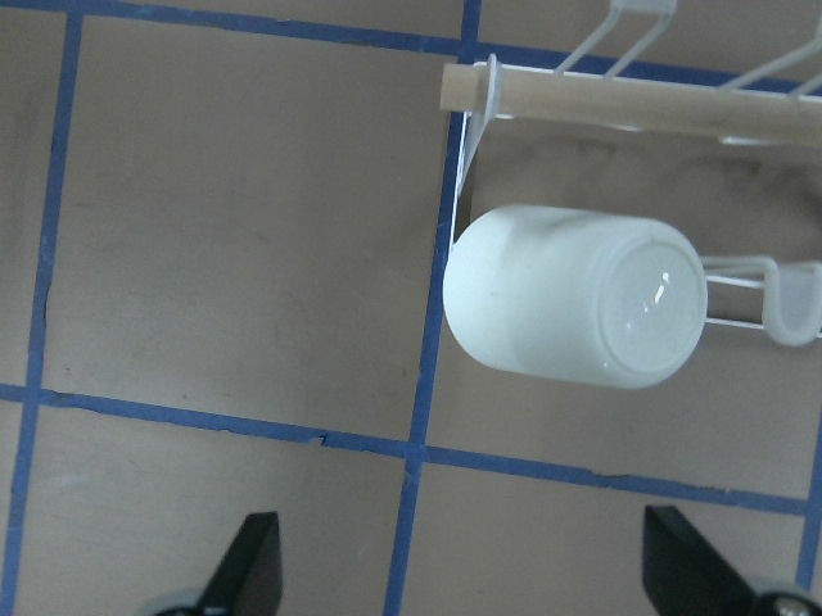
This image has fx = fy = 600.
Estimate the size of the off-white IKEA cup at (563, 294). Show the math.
Real span ≈ 10.0 cm
Opposite edges: (445, 280), (705, 312)
Span in the image = sqrt((705 - 445)^2 + (312 - 280)^2) = 262 px
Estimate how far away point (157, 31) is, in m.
0.35
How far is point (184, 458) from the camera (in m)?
0.36
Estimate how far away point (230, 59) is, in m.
0.35
